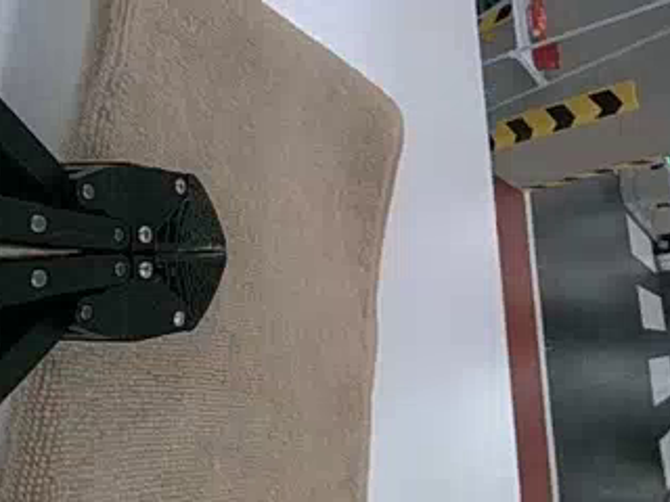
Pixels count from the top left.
Depth-wise, the spot at pixel (428, 450) or the spot at pixel (587, 147): which comes first? Answer: the spot at pixel (428, 450)
Compute the depth of the spot at pixel (641, 61) in camera coordinates. Report lengths in feet. Answer: 5.6 feet
I need to know which is nearer the camera, the spot at pixel (191, 34) or the spot at pixel (656, 151). Answer: the spot at pixel (191, 34)
What's the distance from my viewpoint to the spot at pixel (549, 153) in feet? Answer: 7.4 feet
What distance is the spot at pixel (637, 358) from the camera at in feet? Answer: 16.0 feet
I'm wondering how far the spot at pixel (428, 450) is from the spot at pixel (191, 34). Report lengths in feet. Answer: 1.0 feet
